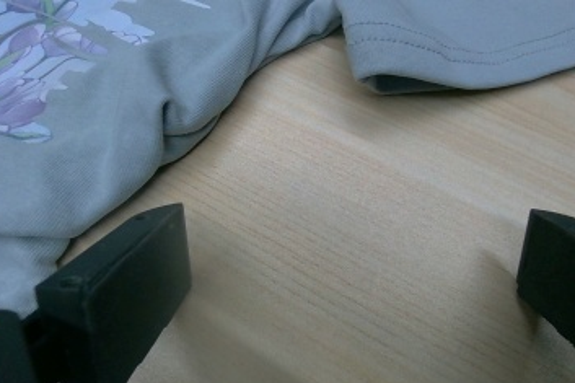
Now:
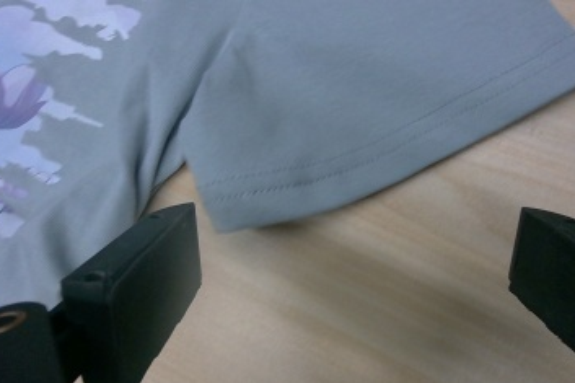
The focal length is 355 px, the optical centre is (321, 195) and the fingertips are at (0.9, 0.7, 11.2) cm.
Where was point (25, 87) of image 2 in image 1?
out of view
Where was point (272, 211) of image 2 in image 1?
[422, 64]
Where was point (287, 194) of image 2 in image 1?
[434, 57]
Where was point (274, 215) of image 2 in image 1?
[423, 70]
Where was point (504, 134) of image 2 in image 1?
out of view
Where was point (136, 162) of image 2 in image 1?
[259, 20]
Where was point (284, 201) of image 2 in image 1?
[432, 61]
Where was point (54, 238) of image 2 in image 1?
[157, 65]
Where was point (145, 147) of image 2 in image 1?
[267, 17]
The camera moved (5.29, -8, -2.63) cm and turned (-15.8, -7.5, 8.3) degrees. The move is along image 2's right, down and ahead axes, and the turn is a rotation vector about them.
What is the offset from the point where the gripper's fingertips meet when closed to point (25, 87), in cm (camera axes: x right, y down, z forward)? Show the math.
Same point in image 1: out of view, so can't triangulate
Depth by eye ≈ 16.5 cm
Right of the camera ≈ -13.9 cm
Down from the camera ≈ -5.1 cm
Offset = (right, down, depth) - fingertips = (-13.9, -5.1, 16.5) - (0.9, 0.7, 11.2) = (-14.8, -5.8, 5.3) cm
Would closing now pinch that exact spot? no
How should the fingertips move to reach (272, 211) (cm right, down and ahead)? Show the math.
Same point in image 1: (422, 64)
Lens distortion: small
Corrected for the turn = (422, 64) rotated by (15.8, 7.5, -8.3) degrees = (464, -95)
Shift in y = -95 - 211 = -306 px
Pixels from centre = -95 - 195 = -290 px
Depth = (focal length * move down - pixels from centre * move ahead) / shift = (355 * (-8) - (-290) * (-2.63)) / (-306) = (-2840 - 762.7) / (-306) = -3602.7 / (-306) = 11.8 cm
Right of the camera = (x - centre x) * depth / focal length = (272 - 321) * 11.8 / 355 = -1.6 cm
Down from the camera = (y - centre y) * depth / focal length = (211 - 195) * 11.8 / 355 = 0.5 cm
Offset = (right, down, depth) - fingertips = (-1.6, 0.5, 11.8) - (0.9, 0.7, 11.2) = (-2.5, -0.2, 0.6) cm
Would closing now pinch that exact spot? maybe
